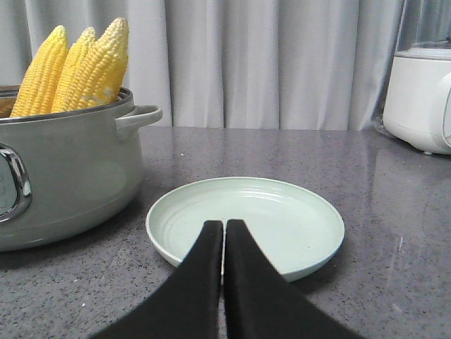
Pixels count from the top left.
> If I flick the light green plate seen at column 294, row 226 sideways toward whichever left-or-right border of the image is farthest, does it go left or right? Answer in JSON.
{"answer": "left"}
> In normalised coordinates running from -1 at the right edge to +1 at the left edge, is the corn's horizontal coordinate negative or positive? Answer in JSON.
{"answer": "positive"}
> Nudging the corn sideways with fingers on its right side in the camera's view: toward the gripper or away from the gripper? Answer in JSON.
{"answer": "away from the gripper"}
